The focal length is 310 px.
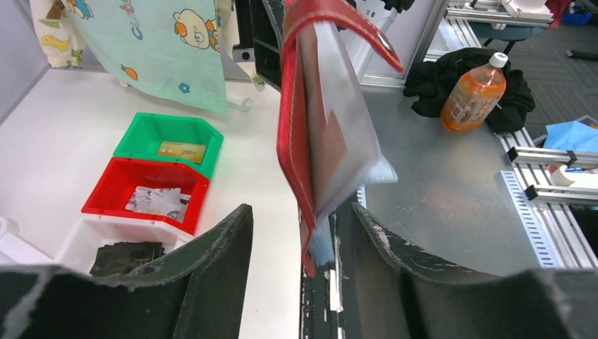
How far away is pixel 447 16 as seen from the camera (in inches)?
45.95

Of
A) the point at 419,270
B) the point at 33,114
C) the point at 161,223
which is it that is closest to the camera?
the point at 419,270

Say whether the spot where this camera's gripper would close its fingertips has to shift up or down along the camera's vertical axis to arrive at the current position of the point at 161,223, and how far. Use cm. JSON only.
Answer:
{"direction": "down", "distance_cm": 6.9}

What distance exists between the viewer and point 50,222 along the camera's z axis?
568mm

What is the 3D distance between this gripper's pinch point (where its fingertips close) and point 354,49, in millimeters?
466

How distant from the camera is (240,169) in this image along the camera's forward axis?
0.673 metres

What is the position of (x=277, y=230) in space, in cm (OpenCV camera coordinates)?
(-5.2, 11.7, 59.5)

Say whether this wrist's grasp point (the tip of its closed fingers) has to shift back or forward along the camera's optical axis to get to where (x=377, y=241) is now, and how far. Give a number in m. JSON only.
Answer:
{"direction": "back", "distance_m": 0.051}

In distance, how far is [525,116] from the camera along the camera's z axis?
2.657 ft

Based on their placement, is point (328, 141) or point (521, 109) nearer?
point (328, 141)

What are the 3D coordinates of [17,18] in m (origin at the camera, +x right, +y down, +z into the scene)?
(-0.716, -0.381, 0.760)

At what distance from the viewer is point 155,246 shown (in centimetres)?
54.1

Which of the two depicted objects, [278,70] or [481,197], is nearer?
[278,70]

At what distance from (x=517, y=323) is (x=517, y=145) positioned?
0.921m

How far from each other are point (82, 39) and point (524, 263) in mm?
1060

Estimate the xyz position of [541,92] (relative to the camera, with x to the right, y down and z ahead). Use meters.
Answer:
(1.882, -0.620, 2.393)

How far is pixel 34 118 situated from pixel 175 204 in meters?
0.446

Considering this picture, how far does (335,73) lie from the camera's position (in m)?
0.110

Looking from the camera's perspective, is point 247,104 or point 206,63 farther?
point 247,104

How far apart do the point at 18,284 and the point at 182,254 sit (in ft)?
0.178

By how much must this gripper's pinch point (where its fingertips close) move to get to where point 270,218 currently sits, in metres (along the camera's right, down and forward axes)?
(-0.065, 0.077, 0.460)

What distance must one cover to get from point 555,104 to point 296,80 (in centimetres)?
296.4

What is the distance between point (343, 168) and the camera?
11.2 cm

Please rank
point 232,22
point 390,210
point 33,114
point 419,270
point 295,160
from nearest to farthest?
1. point 419,270
2. point 295,160
3. point 232,22
4. point 390,210
5. point 33,114

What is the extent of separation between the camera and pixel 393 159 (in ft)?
2.374

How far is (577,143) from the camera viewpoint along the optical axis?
1771 mm

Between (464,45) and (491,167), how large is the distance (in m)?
0.543
